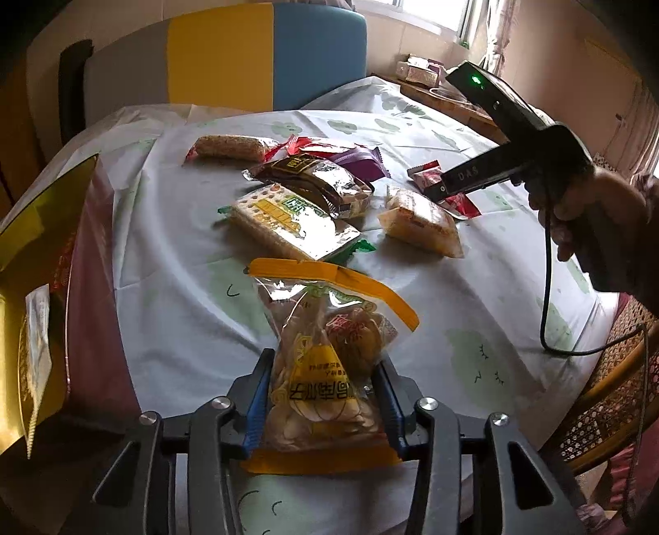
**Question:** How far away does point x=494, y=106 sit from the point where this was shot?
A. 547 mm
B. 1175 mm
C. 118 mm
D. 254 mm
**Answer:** C

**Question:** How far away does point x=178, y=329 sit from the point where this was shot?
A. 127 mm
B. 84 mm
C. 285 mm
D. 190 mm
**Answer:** A

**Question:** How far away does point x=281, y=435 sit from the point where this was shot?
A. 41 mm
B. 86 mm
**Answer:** B

